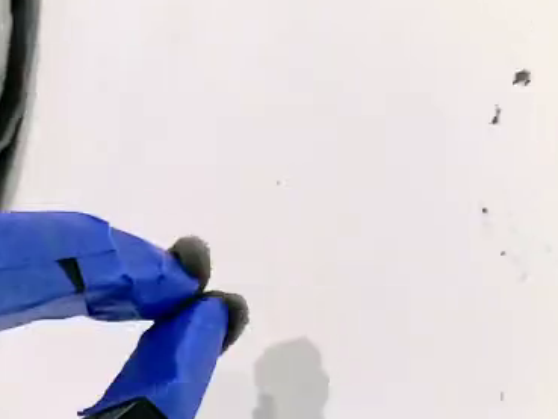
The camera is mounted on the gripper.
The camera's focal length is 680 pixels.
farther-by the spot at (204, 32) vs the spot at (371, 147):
8.2 centimetres
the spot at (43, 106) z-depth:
34.3 centimetres
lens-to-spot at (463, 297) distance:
13.6 centimetres
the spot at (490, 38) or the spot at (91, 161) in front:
the spot at (490, 38)
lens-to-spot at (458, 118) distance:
15.3 centimetres
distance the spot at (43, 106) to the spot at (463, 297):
26.8 centimetres
